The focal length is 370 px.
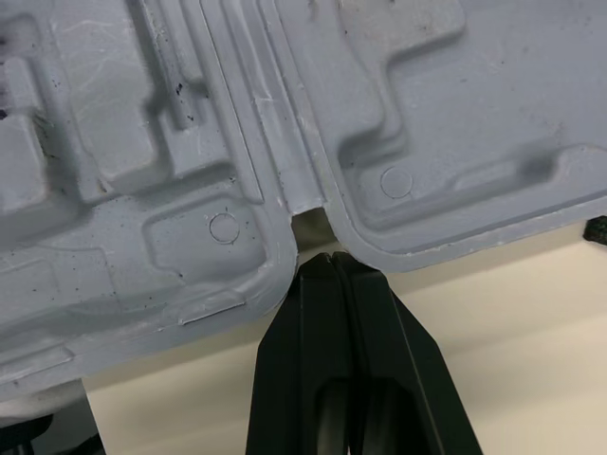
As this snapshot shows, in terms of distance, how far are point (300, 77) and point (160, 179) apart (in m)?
0.041

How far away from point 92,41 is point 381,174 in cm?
7.5

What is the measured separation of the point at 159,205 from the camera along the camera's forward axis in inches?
3.81

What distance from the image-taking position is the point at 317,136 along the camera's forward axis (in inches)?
3.16

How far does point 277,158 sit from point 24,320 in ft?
0.273

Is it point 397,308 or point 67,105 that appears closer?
point 397,308

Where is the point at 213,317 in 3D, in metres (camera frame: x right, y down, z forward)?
(-0.020, 0.019, 0.083)

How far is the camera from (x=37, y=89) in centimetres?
9.8

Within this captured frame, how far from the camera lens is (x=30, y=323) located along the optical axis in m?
0.100

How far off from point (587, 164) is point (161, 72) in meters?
0.101

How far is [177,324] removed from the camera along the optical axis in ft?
0.278

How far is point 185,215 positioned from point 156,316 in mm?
26

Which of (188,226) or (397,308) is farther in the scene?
(188,226)

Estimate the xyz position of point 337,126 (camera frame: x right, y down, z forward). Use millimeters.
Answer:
(7, -23, 81)

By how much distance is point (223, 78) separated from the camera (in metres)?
0.082

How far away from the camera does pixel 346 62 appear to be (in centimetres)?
8.2

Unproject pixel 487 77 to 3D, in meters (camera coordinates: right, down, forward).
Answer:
(0.046, -0.039, 0.092)

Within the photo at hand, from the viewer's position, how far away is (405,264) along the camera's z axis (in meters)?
0.081

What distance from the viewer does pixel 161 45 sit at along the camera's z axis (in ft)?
0.295

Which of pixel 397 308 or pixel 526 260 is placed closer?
pixel 397 308

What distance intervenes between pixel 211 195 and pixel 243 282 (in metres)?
0.027
